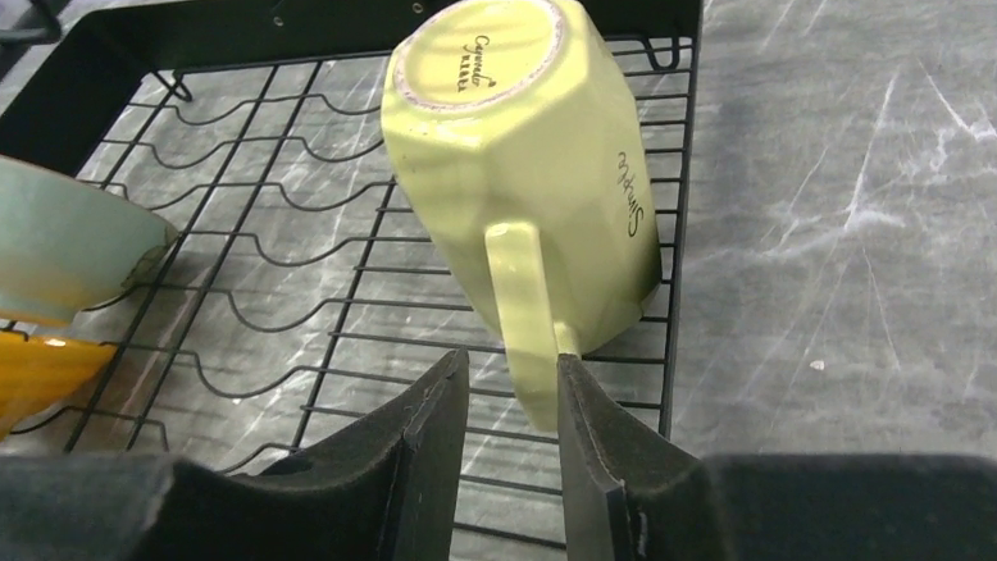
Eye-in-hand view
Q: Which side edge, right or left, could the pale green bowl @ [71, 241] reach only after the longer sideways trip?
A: Right.
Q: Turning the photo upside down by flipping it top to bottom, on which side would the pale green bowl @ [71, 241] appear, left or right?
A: Left.
